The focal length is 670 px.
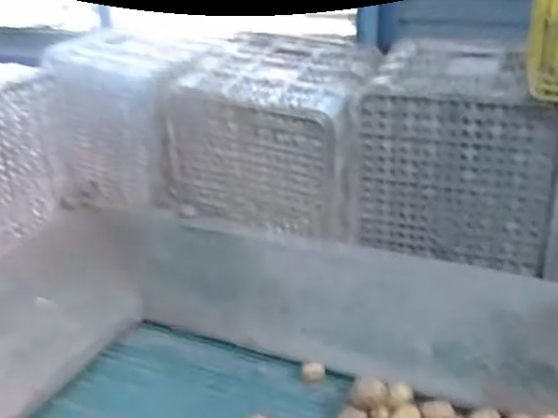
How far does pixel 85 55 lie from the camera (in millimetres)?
1355

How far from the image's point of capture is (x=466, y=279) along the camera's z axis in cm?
117.9

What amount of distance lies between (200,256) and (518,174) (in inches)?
25.03

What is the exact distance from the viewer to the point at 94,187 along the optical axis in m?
1.459

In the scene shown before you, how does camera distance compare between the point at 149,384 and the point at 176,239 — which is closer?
the point at 149,384

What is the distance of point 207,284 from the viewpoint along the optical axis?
4.560 ft

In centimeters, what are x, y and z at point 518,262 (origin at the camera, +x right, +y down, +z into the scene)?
(39.5, 8.9, 113.3)

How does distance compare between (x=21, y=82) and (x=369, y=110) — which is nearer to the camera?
(x=369, y=110)

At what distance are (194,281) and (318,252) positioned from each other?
290 millimetres

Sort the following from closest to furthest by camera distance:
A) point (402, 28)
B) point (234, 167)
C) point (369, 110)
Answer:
point (369, 110), point (234, 167), point (402, 28)

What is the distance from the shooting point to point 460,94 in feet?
3.469

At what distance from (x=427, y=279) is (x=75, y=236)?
74.4 cm

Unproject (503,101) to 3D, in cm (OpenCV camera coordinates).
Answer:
(34.0, -16.3, 103.8)

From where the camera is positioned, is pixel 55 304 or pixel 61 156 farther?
pixel 61 156

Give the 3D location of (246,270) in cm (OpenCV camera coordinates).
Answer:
(-6.6, 12.3, 134.3)

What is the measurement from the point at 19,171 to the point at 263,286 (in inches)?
20.92

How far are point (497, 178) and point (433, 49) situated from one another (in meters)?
0.305

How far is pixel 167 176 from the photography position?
4.369 feet

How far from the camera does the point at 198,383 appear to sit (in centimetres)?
114.6

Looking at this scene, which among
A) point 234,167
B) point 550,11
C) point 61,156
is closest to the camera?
point 550,11

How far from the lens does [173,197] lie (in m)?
1.347

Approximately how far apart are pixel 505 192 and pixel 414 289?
9.48 inches

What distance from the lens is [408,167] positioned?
114.9cm
